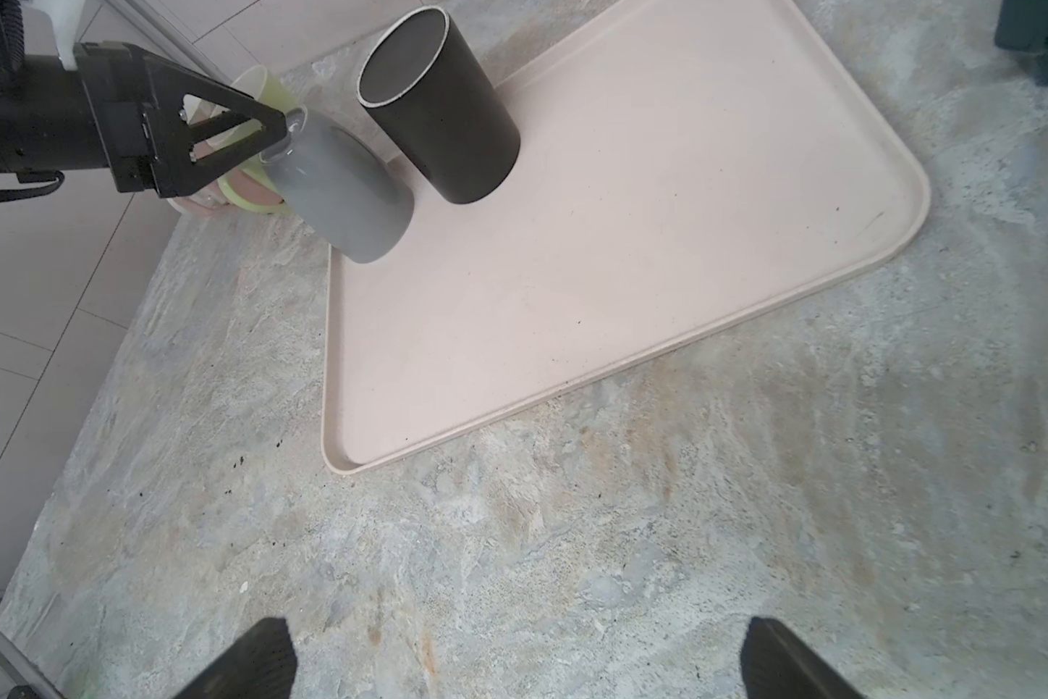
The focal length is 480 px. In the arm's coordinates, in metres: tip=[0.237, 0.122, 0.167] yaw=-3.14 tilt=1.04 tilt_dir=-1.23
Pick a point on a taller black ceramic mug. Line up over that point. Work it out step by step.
Taller black ceramic mug: pixel (425, 91)
Spot straight below the gripper: (680, 642)
Gap right in the picture: about -0.091 m
Gap up in the picture: about 0.291 m
Picture right, in the arm's axes = (cos(yaw), sin(yaw)) = (cos(-3.14), sin(-3.14)) = (-1.000, -0.002)
Picture up, in the arm's axes = (-sin(yaw), cos(yaw)) = (0.002, -1.000)
Move = gap right * picture right + gap up * picture up = -0.091 * (-1.000, -0.002) + 0.291 * (0.002, -1.000) = (0.092, -0.291) m
New position = tip + move = (0.237, 0.122) + (0.092, -0.291) = (0.329, -0.169) m
Distance to move = sqrt(0.092^2 + (-0.291)^2) = 0.305 m
Lined up already (within 0.02 m)? 0.305 >= 0.02, so no
